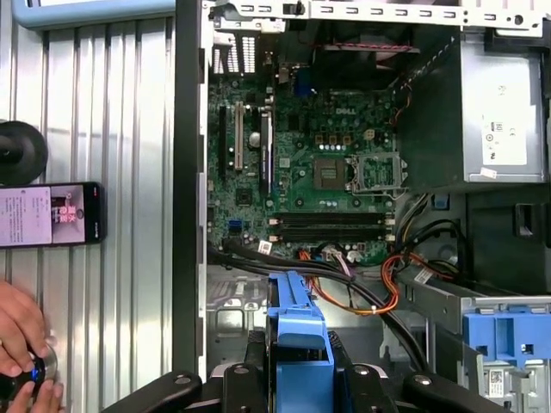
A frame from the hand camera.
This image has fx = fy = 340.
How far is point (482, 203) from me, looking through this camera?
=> 43.0 cm.
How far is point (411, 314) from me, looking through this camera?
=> 42.3 cm.
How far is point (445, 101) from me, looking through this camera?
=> 33.9 cm.
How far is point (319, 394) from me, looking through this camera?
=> 11.9 cm.
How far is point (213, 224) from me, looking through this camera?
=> 42.9 cm.
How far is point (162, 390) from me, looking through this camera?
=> 9.7 cm.
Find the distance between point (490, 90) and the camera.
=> 31.4 cm.
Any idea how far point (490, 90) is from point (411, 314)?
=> 26.7 cm.
